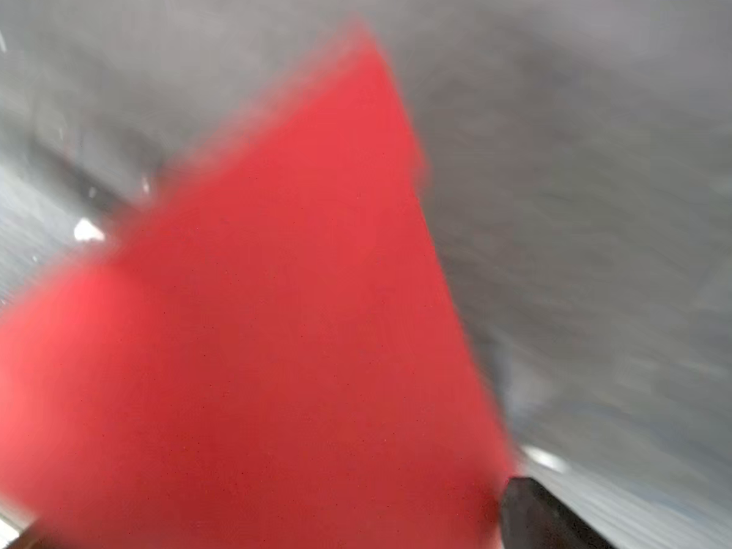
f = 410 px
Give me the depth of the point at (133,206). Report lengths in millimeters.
107
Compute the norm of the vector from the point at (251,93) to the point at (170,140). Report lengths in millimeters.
25
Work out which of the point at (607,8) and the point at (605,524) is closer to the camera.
point at (607,8)
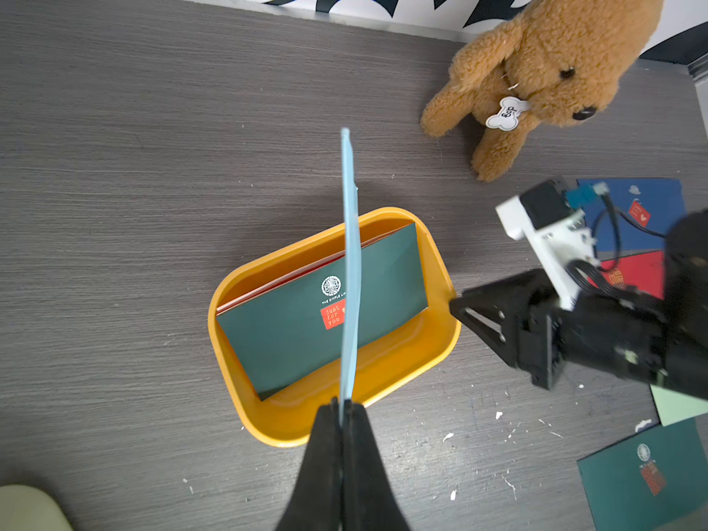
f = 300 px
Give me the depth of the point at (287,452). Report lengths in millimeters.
327
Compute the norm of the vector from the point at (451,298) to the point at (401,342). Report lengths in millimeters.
75
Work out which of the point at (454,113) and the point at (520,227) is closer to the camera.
point at (520,227)
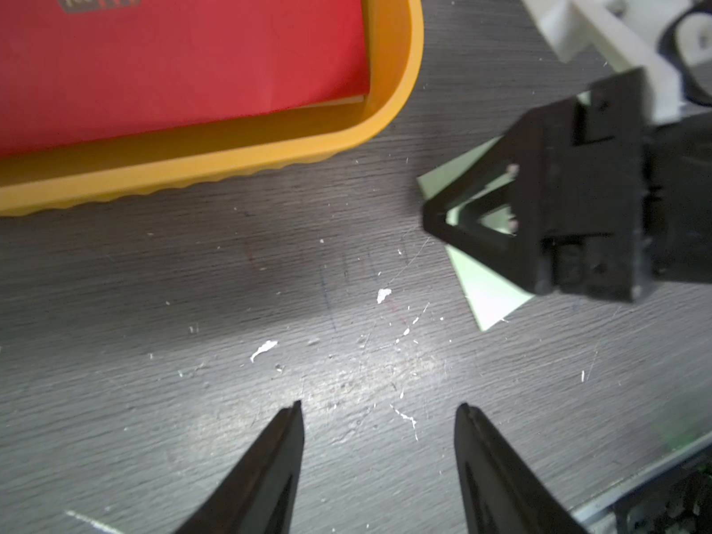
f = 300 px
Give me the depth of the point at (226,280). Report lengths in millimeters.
165
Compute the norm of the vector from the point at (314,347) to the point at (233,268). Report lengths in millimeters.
61
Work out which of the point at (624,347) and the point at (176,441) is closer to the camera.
point at (176,441)
